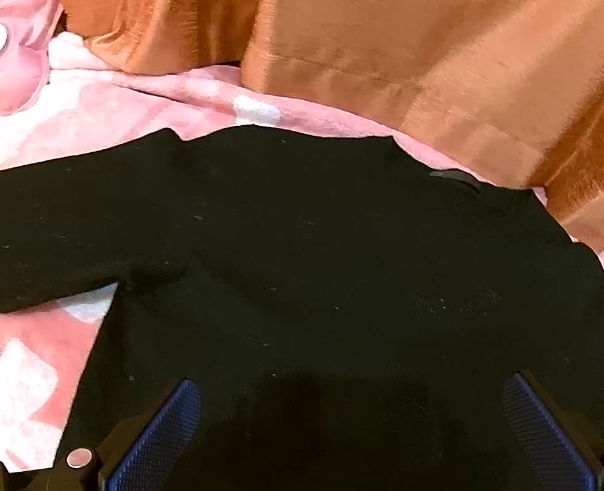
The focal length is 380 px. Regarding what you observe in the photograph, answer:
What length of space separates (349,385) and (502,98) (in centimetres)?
25.2

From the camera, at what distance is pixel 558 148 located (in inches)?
11.74

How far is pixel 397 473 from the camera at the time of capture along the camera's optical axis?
17.1 centimetres

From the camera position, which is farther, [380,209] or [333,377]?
[380,209]

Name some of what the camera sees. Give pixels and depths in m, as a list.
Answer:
- orange curtain (474, 19): 0.229 m

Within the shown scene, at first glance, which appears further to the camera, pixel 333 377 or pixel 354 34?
pixel 354 34

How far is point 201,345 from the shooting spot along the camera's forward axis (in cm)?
20.1

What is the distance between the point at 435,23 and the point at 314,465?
302 millimetres

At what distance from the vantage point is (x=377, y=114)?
0.32m

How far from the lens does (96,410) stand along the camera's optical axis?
16.3cm

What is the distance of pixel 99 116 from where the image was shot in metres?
0.30

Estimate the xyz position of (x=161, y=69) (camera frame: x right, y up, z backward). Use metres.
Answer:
(-0.141, 0.173, -0.326)

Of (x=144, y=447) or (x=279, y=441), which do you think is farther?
(x=279, y=441)

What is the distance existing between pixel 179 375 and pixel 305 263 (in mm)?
107

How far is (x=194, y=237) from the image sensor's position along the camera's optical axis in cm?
24.3

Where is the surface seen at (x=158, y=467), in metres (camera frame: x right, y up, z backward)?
(-0.040, -0.058, -0.083)

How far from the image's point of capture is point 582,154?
32.0cm

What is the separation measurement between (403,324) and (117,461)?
19.5 cm
